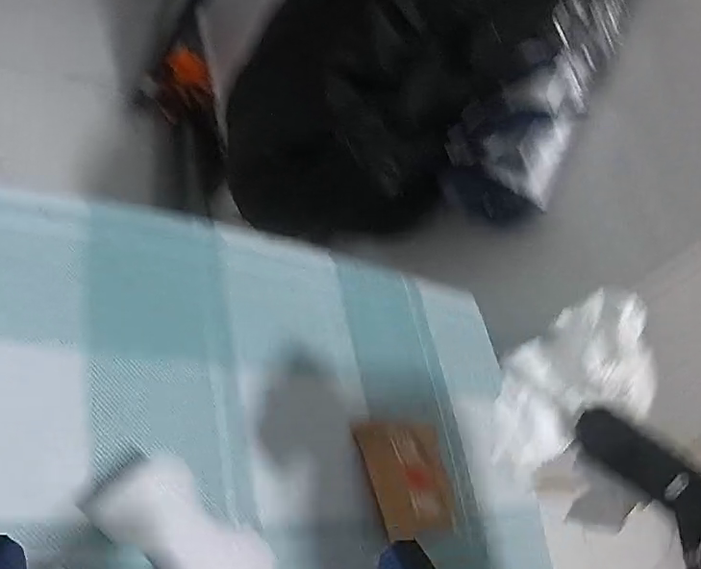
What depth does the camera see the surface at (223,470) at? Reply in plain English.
The z-distance from the camera to the surface at (223,470) is 9.0 inches.
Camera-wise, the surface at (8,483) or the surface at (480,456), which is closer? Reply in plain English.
When the surface at (8,483) and the surface at (480,456) are compared by distance to the camera, the closer is the surface at (8,483).
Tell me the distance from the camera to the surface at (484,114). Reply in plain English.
From the lens, the surface at (484,114) is about 17.2 inches away.
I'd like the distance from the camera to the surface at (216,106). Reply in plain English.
The z-distance from the camera to the surface at (216,106) is 40.5 inches.
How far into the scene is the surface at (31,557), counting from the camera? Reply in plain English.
The surface at (31,557) is at a depth of 6.3 inches.
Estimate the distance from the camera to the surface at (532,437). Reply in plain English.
The surface at (532,437) sits 6.8 inches from the camera.
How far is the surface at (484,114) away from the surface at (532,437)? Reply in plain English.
The direct distance between the surface at (484,114) and the surface at (532,437) works out to 12.7 inches.
